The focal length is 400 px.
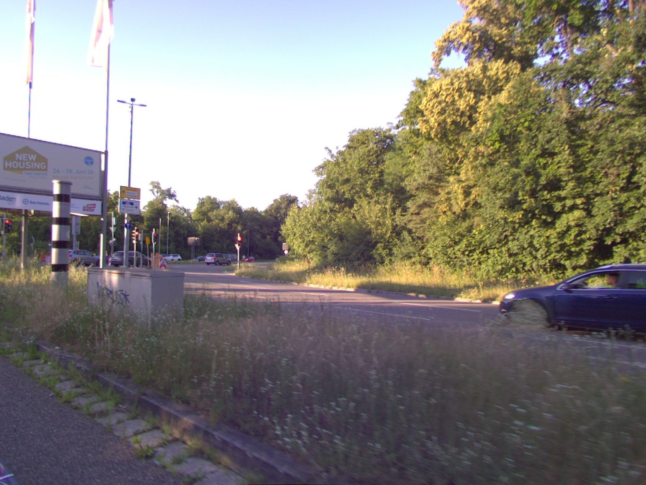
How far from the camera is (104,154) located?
12978 millimetres

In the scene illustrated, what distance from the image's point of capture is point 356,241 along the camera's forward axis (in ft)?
98.0

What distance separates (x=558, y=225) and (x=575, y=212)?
1010 millimetres

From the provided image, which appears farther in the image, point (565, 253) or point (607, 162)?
point (565, 253)

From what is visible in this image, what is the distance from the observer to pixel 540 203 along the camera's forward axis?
62.7ft

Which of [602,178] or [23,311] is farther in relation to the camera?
[602,178]

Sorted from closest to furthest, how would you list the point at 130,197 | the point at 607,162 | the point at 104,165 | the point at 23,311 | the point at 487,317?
the point at 23,311 < the point at 487,317 < the point at 104,165 < the point at 607,162 < the point at 130,197

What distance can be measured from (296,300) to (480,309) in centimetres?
602

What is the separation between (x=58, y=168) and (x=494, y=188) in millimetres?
21467

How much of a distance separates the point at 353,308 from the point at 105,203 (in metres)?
8.86

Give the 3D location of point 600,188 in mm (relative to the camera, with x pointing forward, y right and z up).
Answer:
(18304, 11915, 2233)

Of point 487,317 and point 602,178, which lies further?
point 602,178

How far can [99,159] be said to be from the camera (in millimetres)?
12871

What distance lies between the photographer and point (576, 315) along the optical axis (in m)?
8.67

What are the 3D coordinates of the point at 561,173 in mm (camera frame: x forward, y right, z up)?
(18305, 10275, 2915)

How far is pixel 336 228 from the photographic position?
3296 centimetres

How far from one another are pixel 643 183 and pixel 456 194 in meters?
8.55

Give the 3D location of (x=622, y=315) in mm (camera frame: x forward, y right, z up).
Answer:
(8274, 5775, -1377)

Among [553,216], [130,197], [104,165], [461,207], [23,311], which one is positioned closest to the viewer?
[23,311]

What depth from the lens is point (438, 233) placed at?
24.3 m

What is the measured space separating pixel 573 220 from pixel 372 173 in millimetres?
23988

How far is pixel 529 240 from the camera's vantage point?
2005 cm

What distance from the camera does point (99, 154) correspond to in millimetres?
12851
